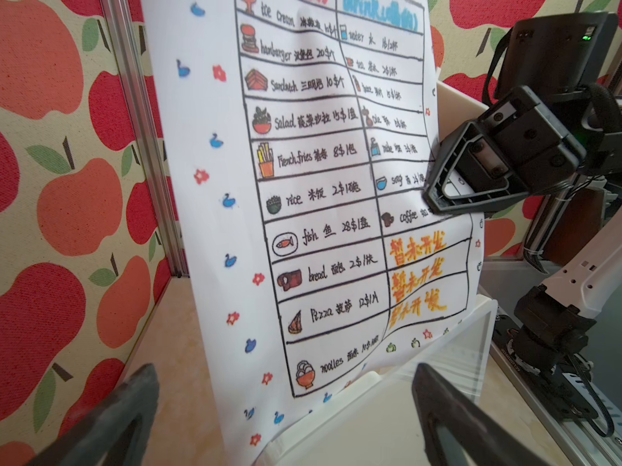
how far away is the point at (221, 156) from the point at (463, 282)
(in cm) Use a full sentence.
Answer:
The direct distance between the point at (463, 282) and the point at (221, 156) works out to 18.2 centimeters.
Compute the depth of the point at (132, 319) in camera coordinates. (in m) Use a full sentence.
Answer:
The distance between the lens and the point at (132, 319) is 0.500 meters.
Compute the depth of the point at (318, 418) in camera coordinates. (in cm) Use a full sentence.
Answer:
The range from the camera to the point at (318, 418) is 15.2 centimeters.
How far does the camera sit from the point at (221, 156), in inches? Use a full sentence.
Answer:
The camera sees the point at (221, 156) at a depth of 4.5 inches.
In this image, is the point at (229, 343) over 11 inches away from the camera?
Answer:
No.
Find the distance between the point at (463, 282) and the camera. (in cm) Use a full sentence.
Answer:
In this image, the depth of the point at (463, 282) is roughly 19.7 centimeters.
